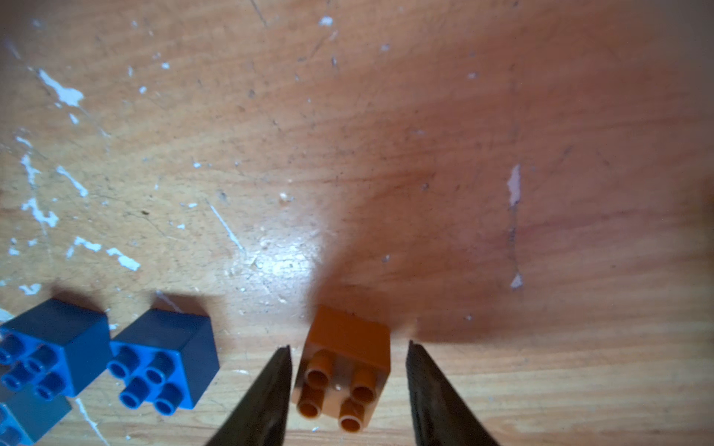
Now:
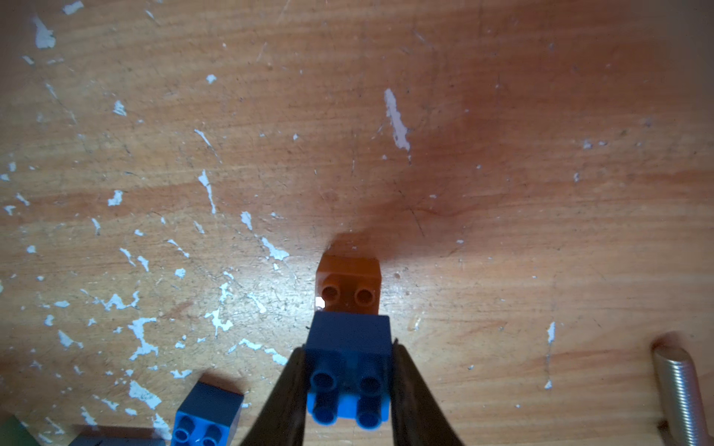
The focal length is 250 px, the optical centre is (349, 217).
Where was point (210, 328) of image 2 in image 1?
[36, 225]
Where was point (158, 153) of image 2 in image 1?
out of view
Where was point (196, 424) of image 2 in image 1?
[27, 344]
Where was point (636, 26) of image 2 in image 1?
out of view
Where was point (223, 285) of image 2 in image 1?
[25, 160]
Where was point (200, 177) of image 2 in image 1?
out of view
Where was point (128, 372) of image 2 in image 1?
out of view
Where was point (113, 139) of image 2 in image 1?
out of view
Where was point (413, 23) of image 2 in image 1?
out of view
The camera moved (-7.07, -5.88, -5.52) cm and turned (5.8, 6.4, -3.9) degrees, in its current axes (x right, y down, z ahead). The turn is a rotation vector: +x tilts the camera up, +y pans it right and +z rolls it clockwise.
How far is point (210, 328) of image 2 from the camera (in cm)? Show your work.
Match in image 1: (36, 225)
Lens distortion: small
Corrected for the turn = (36, 225) rotated by (-5.8, -6.4, 3.9) degrees = (-50, 228)
Disparity in x = -50 - 210 = -260 px
Pixels from centre = -50 - 349 = -399 px
Depth = (focal length * move right - pixels from centre * move ahead) / disparity = (250 * (-7.07) - (-399) * (-5.52)) / (-260) = (-1767.5 - 2202.48) / (-260) = -3969.98 / (-260) = 15.3 cm
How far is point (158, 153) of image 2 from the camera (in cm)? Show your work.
Match in image 1: out of view, so can't triangulate
Estimated depth ≈ 13.0 cm
